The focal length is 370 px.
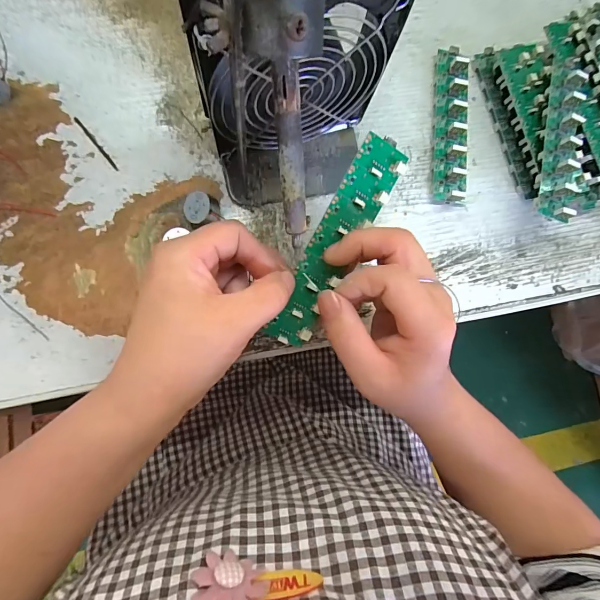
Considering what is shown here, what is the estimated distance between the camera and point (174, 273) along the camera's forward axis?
181 millimetres

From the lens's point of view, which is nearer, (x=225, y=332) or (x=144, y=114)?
(x=225, y=332)

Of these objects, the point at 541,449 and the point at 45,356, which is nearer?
the point at 45,356

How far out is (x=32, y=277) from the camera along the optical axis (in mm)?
264

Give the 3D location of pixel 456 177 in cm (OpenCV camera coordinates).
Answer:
(12.8, -10.0, 30.0)

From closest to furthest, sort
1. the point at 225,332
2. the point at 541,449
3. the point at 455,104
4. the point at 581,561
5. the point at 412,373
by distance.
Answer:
the point at 225,332 → the point at 412,373 → the point at 581,561 → the point at 455,104 → the point at 541,449

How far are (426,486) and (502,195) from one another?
0.799 feet

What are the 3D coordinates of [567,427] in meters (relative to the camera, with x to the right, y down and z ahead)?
(0.735, 0.350, 1.005)

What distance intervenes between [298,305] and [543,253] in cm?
22.3

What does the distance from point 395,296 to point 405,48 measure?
0.258 meters

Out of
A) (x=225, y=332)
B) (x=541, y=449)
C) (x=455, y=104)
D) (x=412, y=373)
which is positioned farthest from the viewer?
(x=541, y=449)

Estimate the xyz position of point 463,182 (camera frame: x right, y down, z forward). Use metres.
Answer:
(0.136, -0.098, 0.305)

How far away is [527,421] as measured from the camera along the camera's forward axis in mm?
986

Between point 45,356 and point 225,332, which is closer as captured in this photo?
point 225,332

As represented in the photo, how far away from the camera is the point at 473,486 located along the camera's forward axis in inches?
10.89

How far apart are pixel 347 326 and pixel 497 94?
26.5 cm

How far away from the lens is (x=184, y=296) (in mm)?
178

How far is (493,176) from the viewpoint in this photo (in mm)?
314

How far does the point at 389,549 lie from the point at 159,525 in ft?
0.445

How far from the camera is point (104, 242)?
0.898ft

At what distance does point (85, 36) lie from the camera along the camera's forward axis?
291mm

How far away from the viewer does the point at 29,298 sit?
0.863 feet

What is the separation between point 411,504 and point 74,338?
0.838ft
